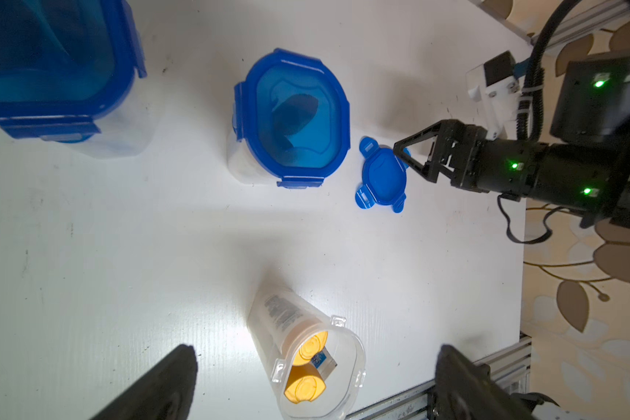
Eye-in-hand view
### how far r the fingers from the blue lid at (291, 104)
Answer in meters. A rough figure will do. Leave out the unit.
0.15

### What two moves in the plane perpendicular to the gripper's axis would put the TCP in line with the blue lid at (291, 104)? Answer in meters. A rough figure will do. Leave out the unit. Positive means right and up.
[-0.02, 0.08]

